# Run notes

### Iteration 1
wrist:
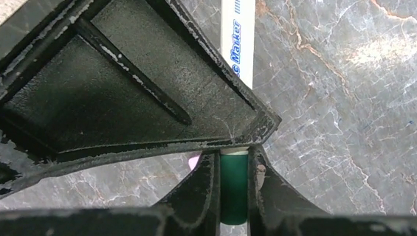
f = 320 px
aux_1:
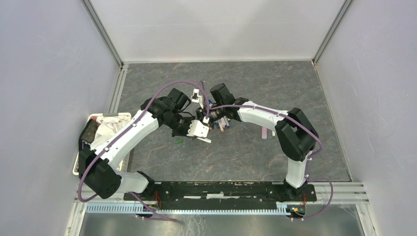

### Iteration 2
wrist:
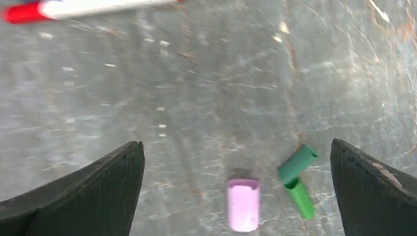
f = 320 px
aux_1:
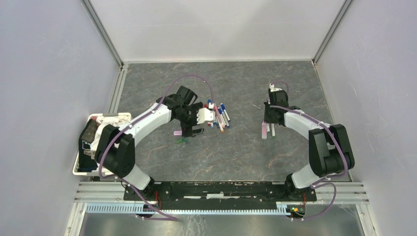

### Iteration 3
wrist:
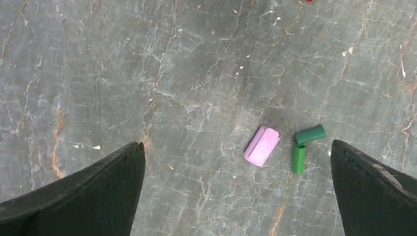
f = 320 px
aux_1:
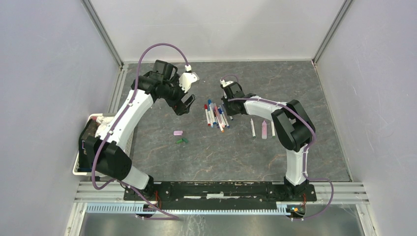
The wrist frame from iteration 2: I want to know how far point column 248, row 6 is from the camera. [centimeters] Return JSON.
{"estimate_cm": 19.2}
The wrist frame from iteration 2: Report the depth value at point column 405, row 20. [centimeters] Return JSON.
{"estimate_cm": 17.6}
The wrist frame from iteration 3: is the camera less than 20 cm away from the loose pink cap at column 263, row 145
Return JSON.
{"estimate": false}
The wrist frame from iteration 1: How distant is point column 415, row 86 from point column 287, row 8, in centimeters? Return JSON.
{"estimate_cm": 12.6}
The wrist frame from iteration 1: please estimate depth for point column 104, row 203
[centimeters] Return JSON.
{"estimate_cm": 36.6}
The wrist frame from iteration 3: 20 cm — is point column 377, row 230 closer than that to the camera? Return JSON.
{"estimate": true}
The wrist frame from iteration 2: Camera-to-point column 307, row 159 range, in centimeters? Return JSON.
{"estimate_cm": 21.6}
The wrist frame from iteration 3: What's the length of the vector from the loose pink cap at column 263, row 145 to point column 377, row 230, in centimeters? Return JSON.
{"estimate_cm": 23.1}
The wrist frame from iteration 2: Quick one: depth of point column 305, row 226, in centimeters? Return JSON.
{"estimate_cm": 24.8}
